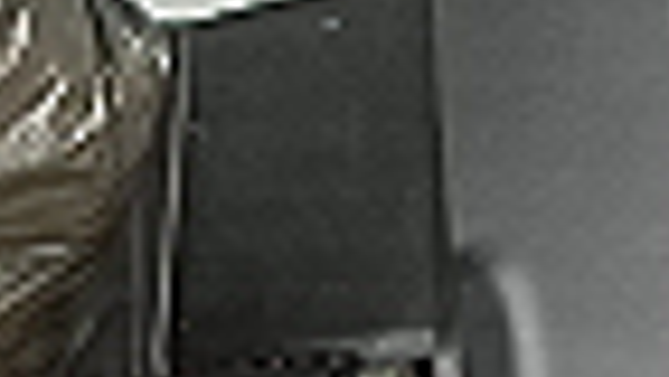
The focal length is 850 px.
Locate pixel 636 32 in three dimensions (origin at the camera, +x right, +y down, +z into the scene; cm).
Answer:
(14.6, -7.5, 41.9)

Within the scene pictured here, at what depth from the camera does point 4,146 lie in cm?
30.0

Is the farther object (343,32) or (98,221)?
(343,32)

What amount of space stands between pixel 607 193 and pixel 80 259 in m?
0.240

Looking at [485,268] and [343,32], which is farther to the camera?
[343,32]

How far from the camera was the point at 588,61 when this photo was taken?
1.389 ft

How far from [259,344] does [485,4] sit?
22.2 centimetres

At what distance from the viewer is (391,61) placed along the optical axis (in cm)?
51.3

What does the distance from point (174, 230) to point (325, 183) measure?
0.328ft

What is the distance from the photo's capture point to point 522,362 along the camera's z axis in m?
0.389

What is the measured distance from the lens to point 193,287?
0.512 meters

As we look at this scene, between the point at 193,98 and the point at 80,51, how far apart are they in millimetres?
242

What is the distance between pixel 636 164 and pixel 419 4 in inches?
6.86

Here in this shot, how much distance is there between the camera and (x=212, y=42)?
57.5cm

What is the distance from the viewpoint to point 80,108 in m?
0.321

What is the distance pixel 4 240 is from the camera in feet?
1.014

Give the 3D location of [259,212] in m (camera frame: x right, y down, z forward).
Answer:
(-0.045, 0.015, 0.517)

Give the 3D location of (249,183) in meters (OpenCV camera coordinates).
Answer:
(-0.051, -0.002, 0.527)

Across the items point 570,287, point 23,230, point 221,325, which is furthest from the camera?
point 221,325

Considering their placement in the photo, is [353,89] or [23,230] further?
[353,89]

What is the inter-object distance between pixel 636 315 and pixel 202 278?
253mm

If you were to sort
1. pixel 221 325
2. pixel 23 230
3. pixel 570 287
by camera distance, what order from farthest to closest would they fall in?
pixel 221 325, pixel 570 287, pixel 23 230

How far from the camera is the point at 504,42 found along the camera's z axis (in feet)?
1.448
